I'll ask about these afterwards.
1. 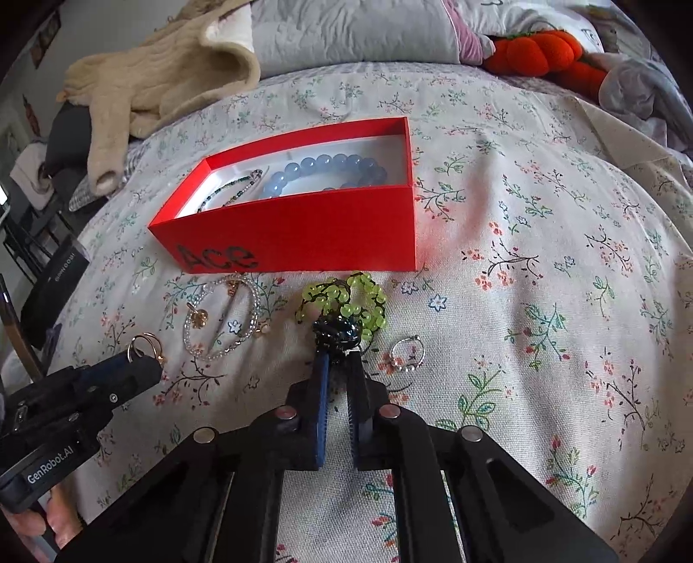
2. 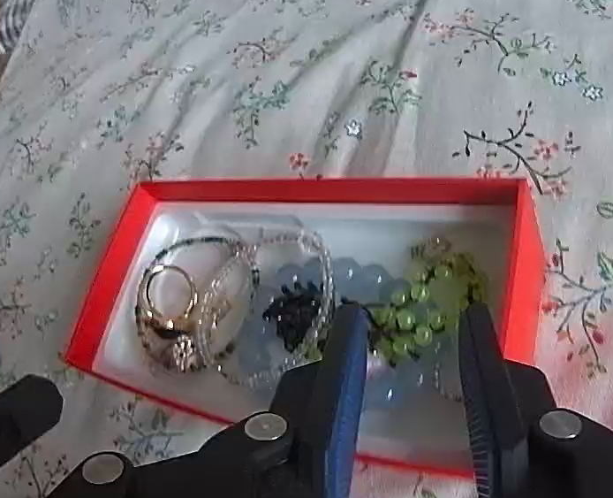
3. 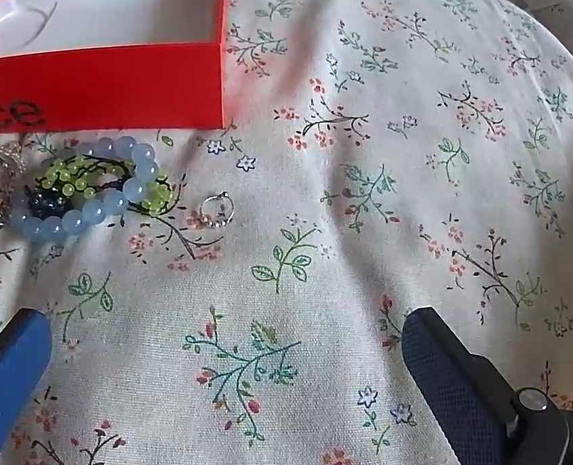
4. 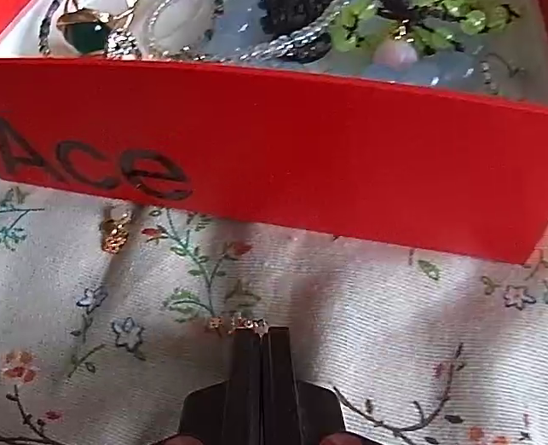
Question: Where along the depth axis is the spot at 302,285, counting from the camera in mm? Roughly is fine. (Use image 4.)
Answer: 139

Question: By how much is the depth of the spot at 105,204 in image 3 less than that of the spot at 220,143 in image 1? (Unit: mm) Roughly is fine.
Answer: 212

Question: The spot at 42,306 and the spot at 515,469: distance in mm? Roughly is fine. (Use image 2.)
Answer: 316

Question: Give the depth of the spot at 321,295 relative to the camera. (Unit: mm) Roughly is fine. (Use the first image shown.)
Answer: 142

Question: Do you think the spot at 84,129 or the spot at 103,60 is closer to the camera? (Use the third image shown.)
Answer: spot at 103,60

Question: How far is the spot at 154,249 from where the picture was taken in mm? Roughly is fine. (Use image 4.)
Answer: 152

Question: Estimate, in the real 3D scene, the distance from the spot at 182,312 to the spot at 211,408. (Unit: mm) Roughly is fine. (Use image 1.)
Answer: 84

